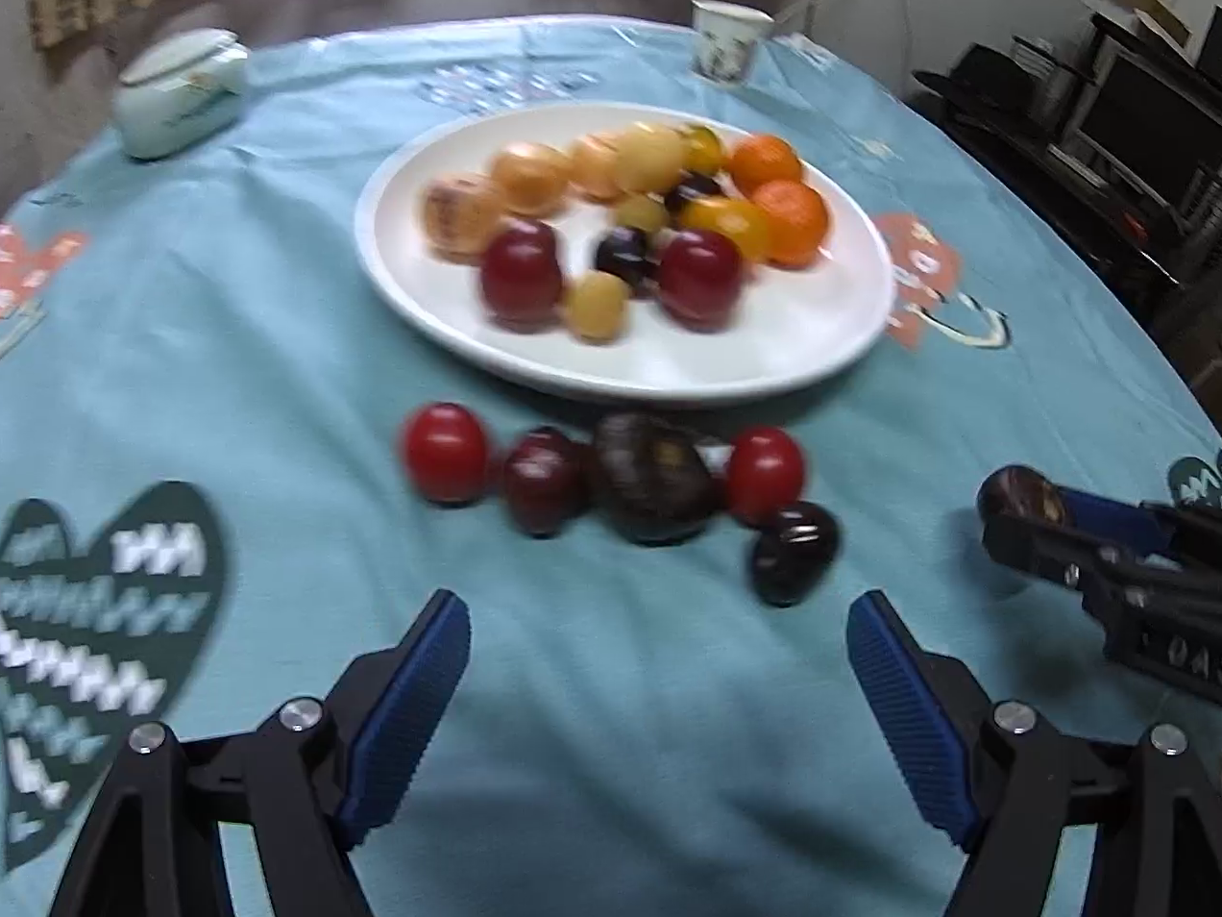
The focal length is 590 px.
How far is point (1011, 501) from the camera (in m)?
0.175
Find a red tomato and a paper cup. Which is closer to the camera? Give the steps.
Red tomato: at (765, 473), depth ≈ 18.7 cm
Paper cup: at (728, 30), depth ≈ 44.4 cm
Compare the depths: 18.7 < 44.4
Closer to the camera: red tomato
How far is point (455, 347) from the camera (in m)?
0.188
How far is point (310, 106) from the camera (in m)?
0.378
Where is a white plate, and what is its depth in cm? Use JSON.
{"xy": [802, 325], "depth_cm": 26.4}
